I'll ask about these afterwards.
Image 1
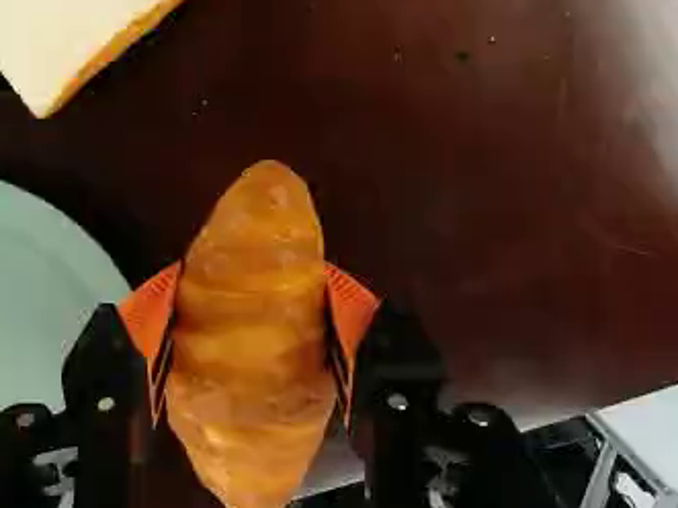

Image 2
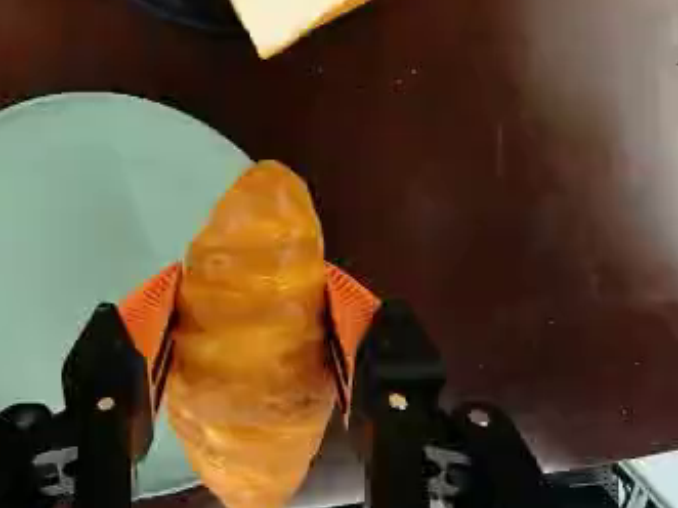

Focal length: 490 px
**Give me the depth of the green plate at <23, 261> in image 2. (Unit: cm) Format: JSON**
{"result_cm": 26.9}

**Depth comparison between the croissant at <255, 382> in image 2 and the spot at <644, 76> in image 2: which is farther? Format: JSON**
{"result": "spot at <644, 76> in image 2"}

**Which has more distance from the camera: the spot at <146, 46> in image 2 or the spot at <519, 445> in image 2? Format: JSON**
{"result": "spot at <146, 46> in image 2"}

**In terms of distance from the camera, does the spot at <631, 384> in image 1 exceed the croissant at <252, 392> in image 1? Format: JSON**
{"result": true}

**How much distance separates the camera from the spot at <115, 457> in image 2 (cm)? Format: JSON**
{"result_cm": 10.7}

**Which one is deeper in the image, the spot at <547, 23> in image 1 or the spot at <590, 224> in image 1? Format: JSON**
{"result": "spot at <590, 224> in image 1"}

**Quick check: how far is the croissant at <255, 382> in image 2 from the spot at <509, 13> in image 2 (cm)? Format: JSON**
{"result_cm": 23.9}

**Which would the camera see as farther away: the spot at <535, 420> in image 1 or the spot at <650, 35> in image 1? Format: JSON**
{"result": "spot at <535, 420> in image 1"}

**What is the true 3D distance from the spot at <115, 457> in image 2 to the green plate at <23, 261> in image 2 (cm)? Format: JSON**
{"result_cm": 21.9}

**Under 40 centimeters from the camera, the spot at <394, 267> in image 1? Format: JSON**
{"result": true}

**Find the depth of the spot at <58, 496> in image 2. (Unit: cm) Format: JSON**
{"result_cm": 11.3}

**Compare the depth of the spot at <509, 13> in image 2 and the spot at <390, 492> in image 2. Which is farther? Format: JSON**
{"result": "spot at <509, 13> in image 2"}

